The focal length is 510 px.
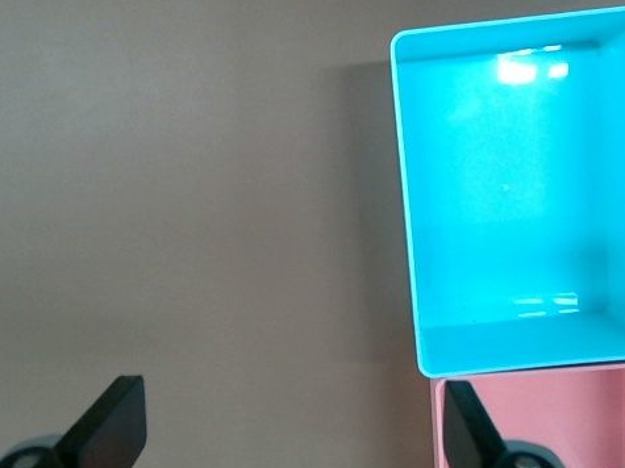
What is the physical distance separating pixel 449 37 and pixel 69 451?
1.474 ft

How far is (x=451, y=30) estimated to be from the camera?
44.0 centimetres

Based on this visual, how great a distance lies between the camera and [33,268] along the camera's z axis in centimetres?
59.3

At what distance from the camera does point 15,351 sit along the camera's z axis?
0.61 meters

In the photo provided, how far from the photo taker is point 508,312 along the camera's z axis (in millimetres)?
569

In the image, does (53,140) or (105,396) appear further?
(53,140)

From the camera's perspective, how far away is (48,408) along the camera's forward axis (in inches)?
24.38

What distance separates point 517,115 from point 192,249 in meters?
0.39

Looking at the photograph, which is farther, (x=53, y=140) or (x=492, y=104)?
(x=53, y=140)

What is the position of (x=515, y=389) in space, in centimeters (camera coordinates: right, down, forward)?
(23.2, 17.8, 58.0)

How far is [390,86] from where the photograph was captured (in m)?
0.54

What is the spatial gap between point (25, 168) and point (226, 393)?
34.1 cm

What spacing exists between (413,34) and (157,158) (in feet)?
1.00

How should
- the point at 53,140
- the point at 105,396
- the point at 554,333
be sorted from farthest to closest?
the point at 53,140 > the point at 554,333 > the point at 105,396

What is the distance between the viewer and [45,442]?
622 millimetres

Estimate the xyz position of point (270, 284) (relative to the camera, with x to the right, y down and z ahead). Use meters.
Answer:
(-0.046, 0.056, 0.579)

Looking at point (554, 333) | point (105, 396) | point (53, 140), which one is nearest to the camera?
point (105, 396)

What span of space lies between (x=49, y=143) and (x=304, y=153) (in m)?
0.28

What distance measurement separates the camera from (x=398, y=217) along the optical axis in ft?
1.83

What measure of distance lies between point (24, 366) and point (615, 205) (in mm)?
688

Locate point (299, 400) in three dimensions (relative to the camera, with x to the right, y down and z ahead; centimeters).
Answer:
(-1.4, 19.1, 59.9)

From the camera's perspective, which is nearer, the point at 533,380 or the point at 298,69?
the point at 298,69

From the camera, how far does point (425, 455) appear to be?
1.972ft
